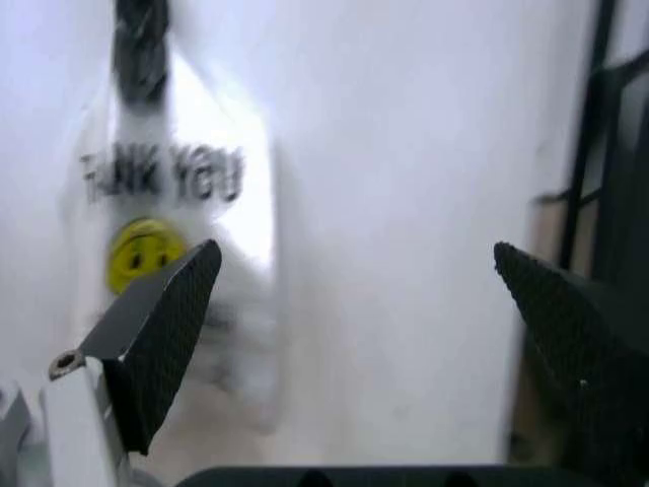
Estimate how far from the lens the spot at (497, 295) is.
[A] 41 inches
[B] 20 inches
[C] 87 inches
[B] 20 inches

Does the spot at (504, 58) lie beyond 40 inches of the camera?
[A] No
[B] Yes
[A] No

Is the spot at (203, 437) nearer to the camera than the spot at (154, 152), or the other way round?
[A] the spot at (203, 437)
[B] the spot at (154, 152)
[B] the spot at (154, 152)

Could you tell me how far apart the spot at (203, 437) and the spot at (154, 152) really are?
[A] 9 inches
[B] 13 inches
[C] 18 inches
[B] 13 inches

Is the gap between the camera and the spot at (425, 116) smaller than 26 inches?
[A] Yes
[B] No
[A] Yes

